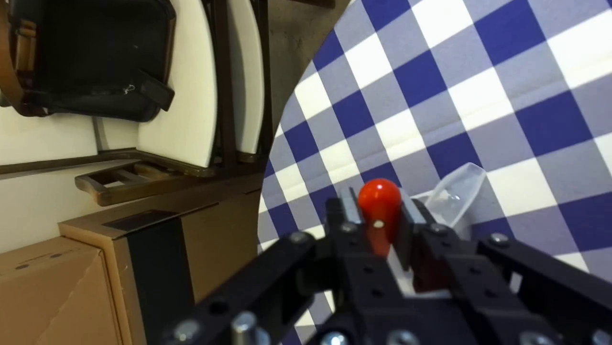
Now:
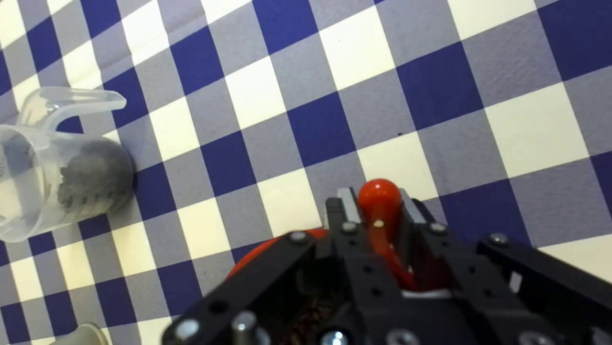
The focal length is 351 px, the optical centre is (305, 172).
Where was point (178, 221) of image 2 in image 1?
hidden
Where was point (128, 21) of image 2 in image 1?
[455, 91]
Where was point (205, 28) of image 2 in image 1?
[562, 93]
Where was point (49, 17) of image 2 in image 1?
[357, 91]
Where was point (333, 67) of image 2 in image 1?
out of view
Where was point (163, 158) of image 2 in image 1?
[505, 214]
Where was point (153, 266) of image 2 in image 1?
hidden
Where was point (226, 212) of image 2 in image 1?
[594, 268]
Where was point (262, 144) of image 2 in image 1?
out of view
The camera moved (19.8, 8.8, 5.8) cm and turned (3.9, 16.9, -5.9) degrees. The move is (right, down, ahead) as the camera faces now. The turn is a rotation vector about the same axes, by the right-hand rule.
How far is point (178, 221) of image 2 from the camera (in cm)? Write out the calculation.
Match in image 1: hidden, so can't triangulate
Depth ≈ 29.9 cm
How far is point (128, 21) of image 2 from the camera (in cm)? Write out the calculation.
Match in image 1: (455, 91)
Lens distortion: small
Corrected for the turn = (455, 91) rotated by (-3.9, -16.9, 5.9) degrees = (348, 130)
Shift in x = 348 − 128 = 220 px
Pixels from centre = 348 − 305 = 43 px
Depth = (focal length × move right − pixels from centre × move ahead) ÷ shift = (351 × 19.8 − 43 × 5.8) ÷ 220 = (6949.8 − 249.4) ÷ 220 = 6700.4 ÷ 220 = 30.5 cm
